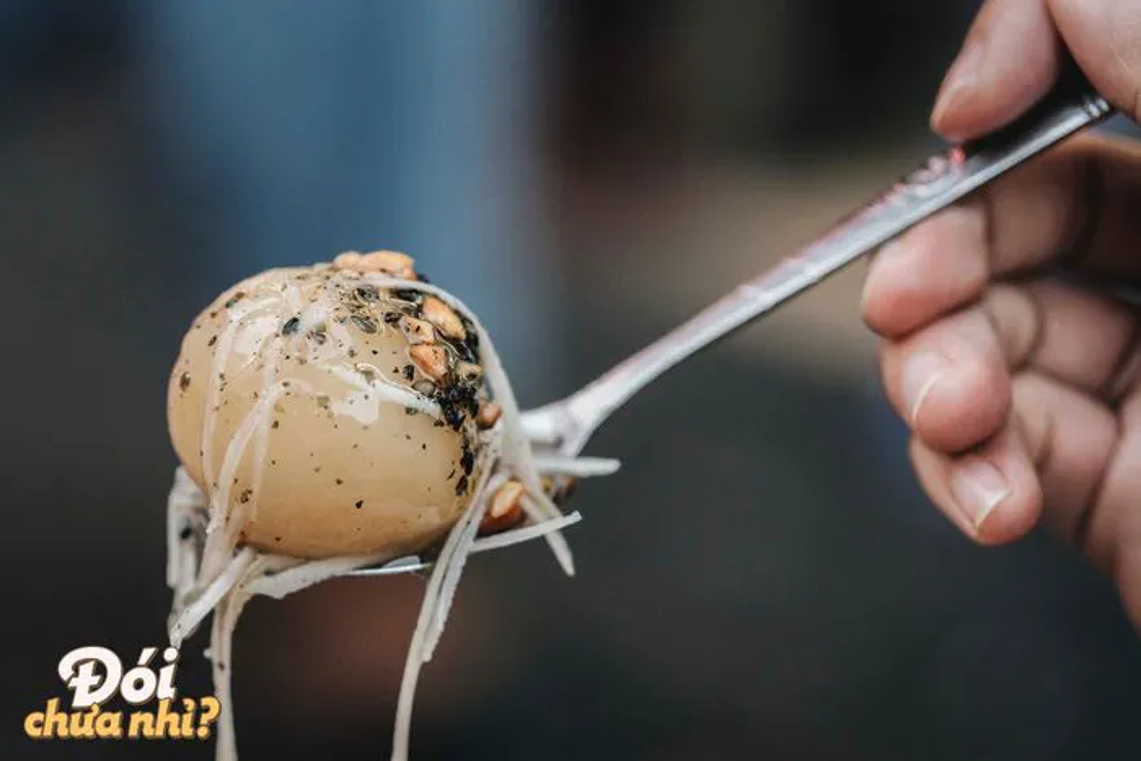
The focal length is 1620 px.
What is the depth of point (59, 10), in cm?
28.0
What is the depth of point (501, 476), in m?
0.208
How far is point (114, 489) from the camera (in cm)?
25.4
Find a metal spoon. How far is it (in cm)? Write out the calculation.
Position in the image: (812, 268)
Endpoints: (356, 574), (1092, 92)
Size in the image = √((1092 − 356)² + (574 − 92)²) = 880 px
Actual size ≈ 11.5 cm
Distance = focal length × actual size ÷ size in the image = 1620 × 11.5 ÷ 880 = 21.2 cm
